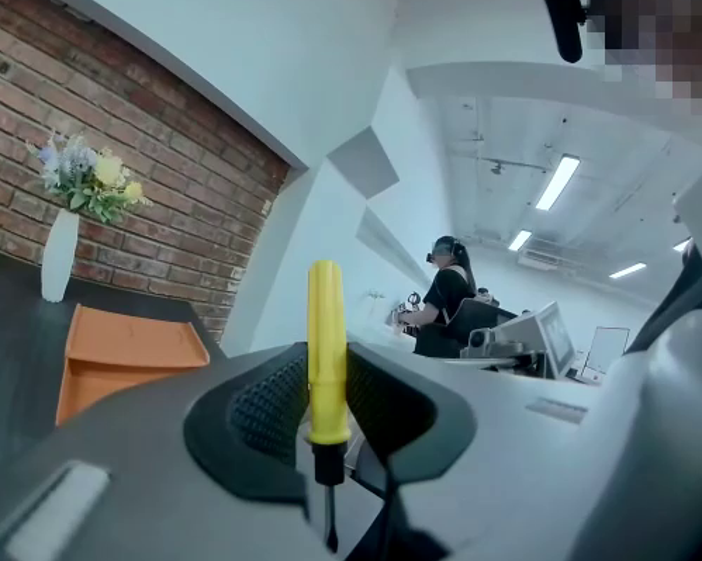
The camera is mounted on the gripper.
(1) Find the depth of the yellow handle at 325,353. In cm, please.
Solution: roughly 10.6cm
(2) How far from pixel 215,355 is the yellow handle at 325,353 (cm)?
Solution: roughly 51.6cm
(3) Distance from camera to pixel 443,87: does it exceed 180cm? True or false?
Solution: false
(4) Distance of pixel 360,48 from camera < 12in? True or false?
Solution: false
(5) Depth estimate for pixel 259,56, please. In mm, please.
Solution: roughly 399mm
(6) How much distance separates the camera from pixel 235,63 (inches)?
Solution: roughly 14.2in
